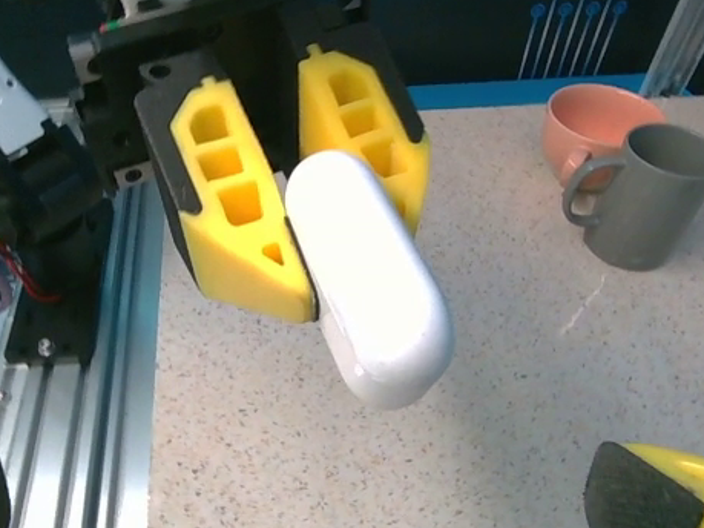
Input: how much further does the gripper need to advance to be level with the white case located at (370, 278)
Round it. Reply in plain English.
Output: About 4 centimeters.
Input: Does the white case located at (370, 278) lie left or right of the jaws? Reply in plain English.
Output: right
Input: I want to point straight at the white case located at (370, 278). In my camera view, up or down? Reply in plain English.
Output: Looks like up.
